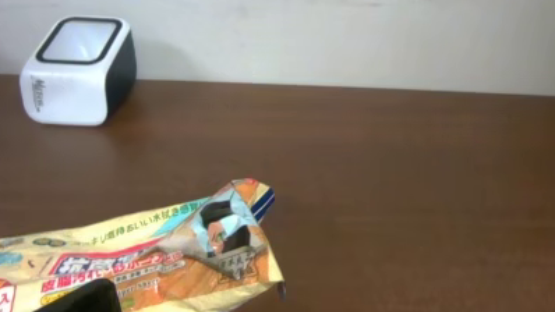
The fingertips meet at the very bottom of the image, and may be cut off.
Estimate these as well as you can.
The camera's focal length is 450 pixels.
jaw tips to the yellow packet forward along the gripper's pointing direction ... 141 millimetres
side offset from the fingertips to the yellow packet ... left 92 millimetres
